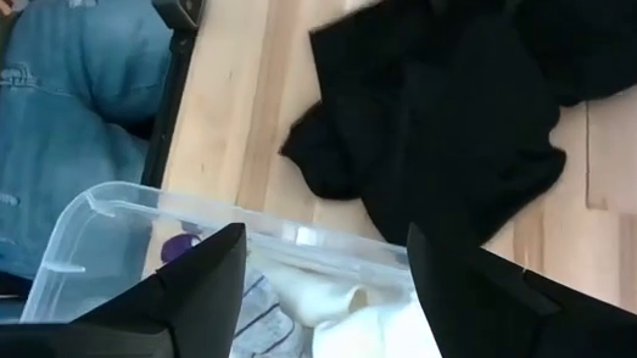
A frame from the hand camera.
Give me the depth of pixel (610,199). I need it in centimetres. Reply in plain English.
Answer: That's 30.7 cm.
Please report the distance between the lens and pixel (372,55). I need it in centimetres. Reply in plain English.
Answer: Pixel (372,55) sits about 32.0 cm away.
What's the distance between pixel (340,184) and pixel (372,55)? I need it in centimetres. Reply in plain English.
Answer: 10.6 cm or so.
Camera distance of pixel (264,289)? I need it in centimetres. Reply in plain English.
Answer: I'd say 26.3 cm.
